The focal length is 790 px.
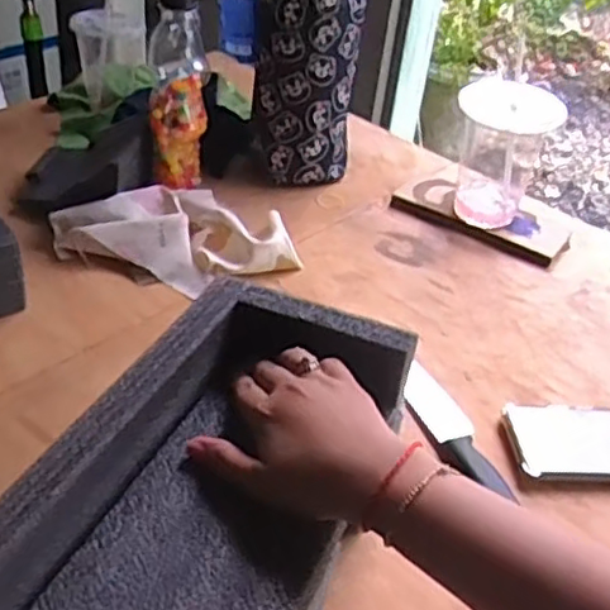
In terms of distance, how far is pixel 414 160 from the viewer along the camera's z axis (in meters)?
1.06

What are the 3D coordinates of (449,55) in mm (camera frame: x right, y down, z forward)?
(390, -674, 2141)

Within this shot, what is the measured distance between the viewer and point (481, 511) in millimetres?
398

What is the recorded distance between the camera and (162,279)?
790 mm

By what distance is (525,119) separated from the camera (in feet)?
2.74

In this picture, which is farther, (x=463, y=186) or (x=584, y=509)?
(x=463, y=186)

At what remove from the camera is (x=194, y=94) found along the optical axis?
855 millimetres

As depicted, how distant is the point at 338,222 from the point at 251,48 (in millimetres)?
239

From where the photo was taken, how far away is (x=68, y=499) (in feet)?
1.33

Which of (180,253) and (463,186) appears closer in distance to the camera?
(180,253)

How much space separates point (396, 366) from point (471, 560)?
156mm

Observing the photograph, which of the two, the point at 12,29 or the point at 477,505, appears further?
the point at 12,29

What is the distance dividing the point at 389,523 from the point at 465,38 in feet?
6.88

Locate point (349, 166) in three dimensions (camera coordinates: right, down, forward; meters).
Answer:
(0.057, -0.178, 1.012)

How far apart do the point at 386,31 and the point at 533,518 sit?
48.36 inches

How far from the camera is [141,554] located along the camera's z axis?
0.43m

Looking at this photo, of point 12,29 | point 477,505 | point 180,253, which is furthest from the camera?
point 12,29

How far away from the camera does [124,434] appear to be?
0.45 meters

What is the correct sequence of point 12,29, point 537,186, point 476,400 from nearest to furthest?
point 476,400, point 12,29, point 537,186

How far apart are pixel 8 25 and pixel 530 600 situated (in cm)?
198.0

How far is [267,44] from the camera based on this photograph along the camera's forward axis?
89.4 cm

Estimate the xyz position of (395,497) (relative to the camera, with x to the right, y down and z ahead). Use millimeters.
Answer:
(47, 101, 414)

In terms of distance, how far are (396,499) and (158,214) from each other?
20.01 inches
